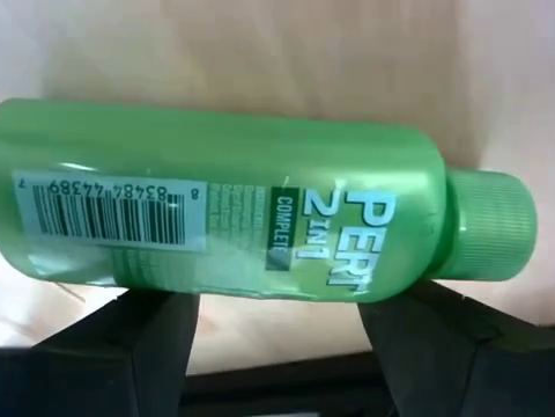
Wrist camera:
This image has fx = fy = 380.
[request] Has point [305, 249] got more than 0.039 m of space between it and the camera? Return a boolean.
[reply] true
